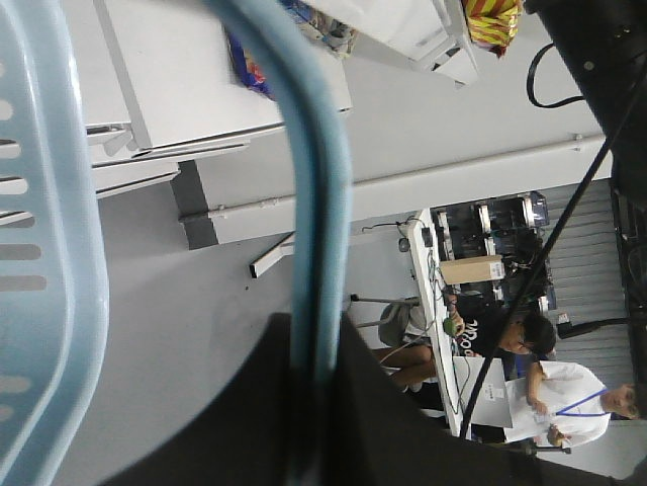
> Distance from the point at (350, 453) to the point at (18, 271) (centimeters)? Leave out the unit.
24.1
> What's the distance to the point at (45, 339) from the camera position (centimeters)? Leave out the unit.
24.5
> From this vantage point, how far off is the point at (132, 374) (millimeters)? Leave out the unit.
1323
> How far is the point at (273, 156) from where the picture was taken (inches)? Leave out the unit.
58.1
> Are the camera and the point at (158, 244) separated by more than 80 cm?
Yes.
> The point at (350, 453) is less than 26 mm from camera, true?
No.
